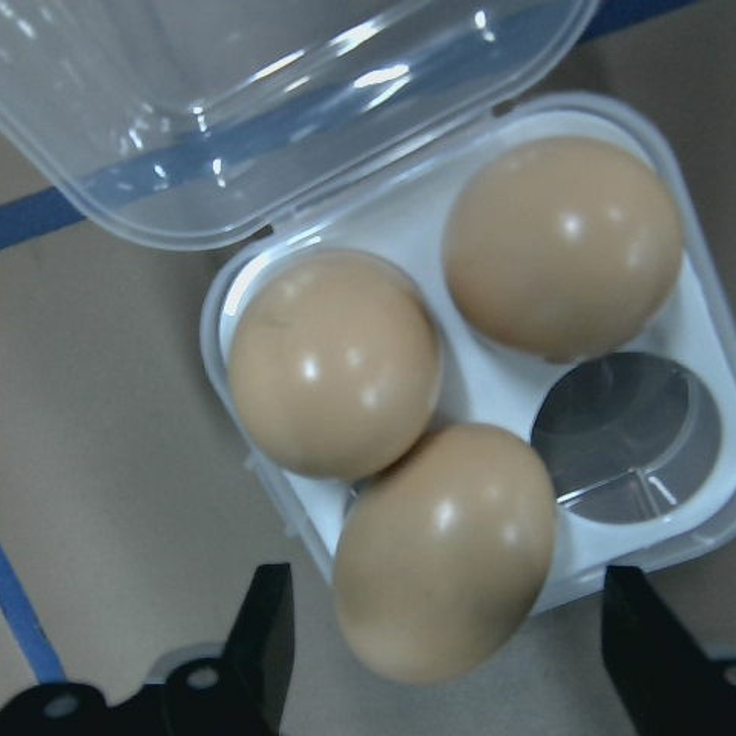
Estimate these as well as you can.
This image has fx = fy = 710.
### is the brown egg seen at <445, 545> too wide for a gripper opening of 20 millimeters? (yes/no)
yes

### Answer down or up: on screen, which way is the brown egg from the egg tray seen at <391, 215>?
down

